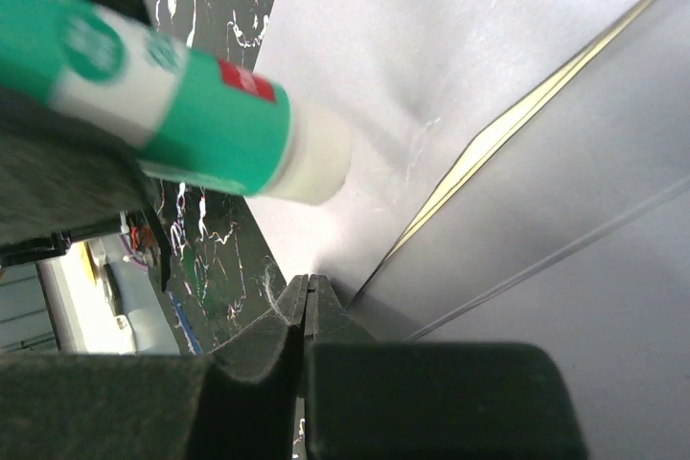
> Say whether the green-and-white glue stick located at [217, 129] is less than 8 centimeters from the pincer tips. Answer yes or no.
No
